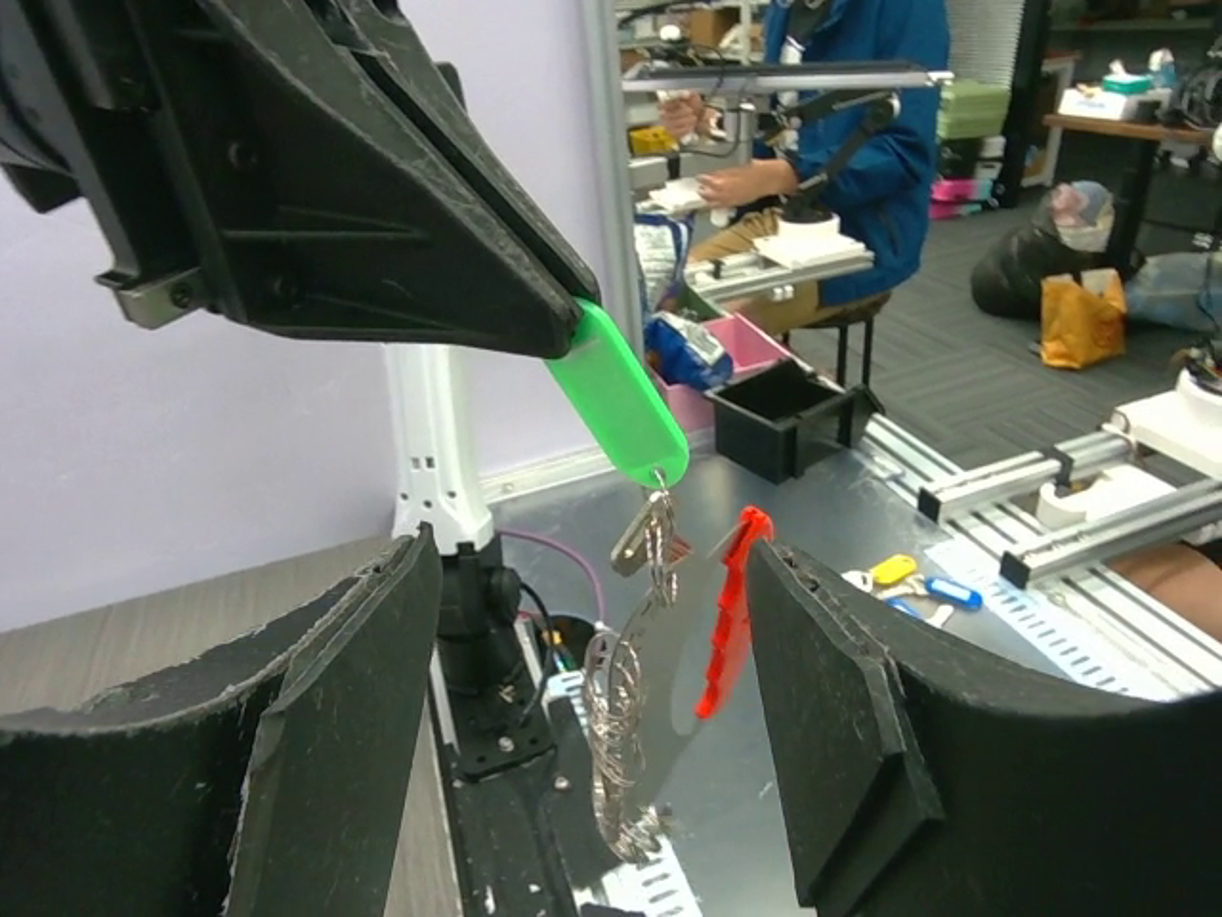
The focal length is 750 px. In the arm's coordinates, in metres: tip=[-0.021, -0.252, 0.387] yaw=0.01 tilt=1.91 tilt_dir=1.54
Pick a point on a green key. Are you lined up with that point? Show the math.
Green key: pixel (604, 381)
Where the gripper would land if lowered vertically: below the picture
Offset right in the picture ≈ 0.004 m
Offset up in the picture ≈ 0.029 m
Picture right, in the arm's axes = (cos(yaw), sin(yaw)) = (cos(0.01), sin(0.01)) = (1.000, 0.010)
Picture up, in the arm's axes = (-sin(yaw), cos(yaw)) = (-0.010, 1.000)
Move = offset right · picture right + offset up · picture up = 0.004 · (1.000, 0.010) + 0.029 · (-0.010, 1.000) = (0.004, 0.029) m
New position = tip + move = (-0.021, -0.252) + (0.004, 0.029) = (-0.017, -0.223) m
Length of the move = √(0.004² + 0.029²) = 0.029 m
Lined up (within 0.02 m)? 0.029 ≥ 0.02, so no
